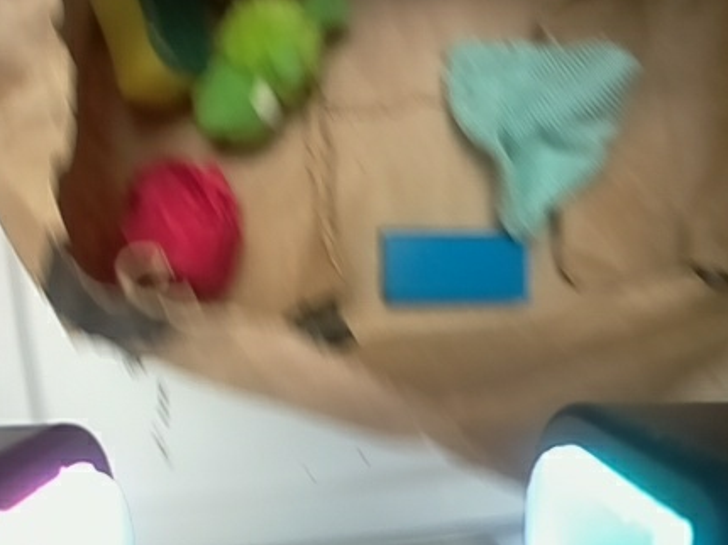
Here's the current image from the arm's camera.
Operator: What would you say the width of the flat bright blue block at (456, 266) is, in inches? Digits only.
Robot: 1.2
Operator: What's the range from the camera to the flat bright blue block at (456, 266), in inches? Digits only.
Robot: 9.3
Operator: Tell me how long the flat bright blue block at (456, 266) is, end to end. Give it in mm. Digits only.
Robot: 62
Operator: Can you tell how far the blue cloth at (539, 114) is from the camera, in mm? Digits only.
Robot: 225
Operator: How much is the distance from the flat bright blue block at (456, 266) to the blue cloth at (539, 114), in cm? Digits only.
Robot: 7.1
